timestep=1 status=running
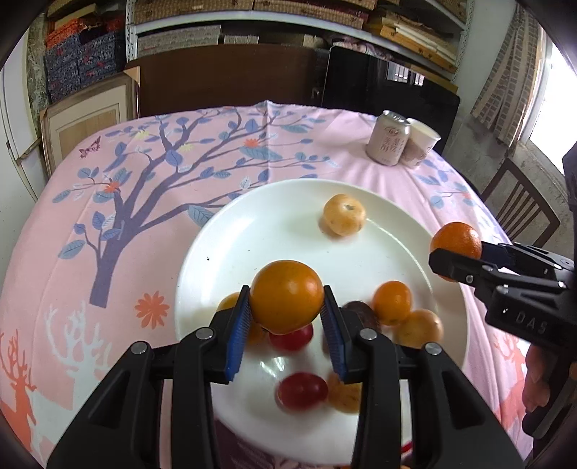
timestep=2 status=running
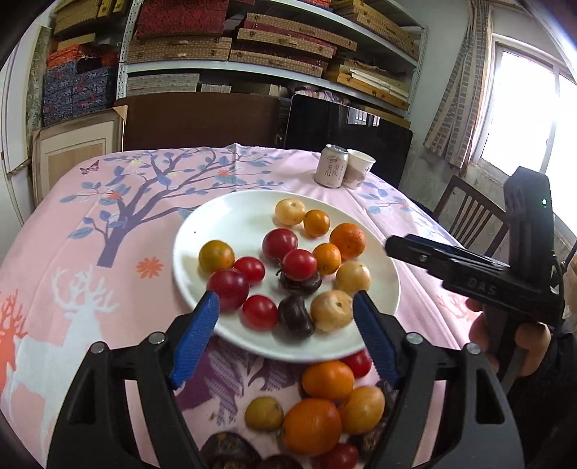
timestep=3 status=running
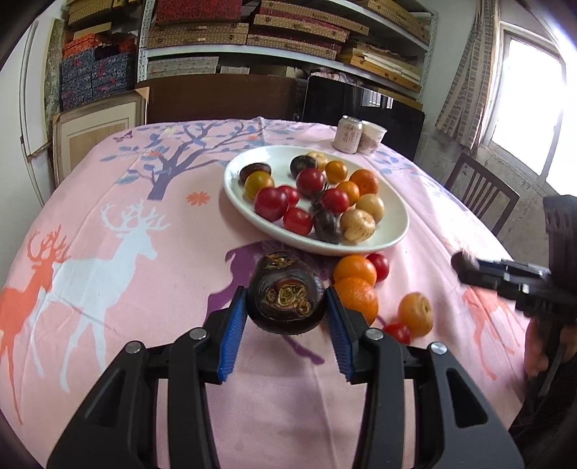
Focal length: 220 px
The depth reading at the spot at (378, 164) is 0.506 metres.
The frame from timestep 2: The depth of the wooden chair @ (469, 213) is 0.713 metres.
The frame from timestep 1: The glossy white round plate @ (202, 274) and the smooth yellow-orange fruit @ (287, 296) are 0.090 metres apart.
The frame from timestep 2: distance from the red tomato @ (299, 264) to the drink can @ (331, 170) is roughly 0.337 metres
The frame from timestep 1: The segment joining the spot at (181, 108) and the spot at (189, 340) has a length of 1.082 metres.
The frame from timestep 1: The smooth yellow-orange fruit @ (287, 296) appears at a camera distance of 0.097 metres.
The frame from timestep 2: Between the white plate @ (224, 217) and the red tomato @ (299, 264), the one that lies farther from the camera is the white plate.
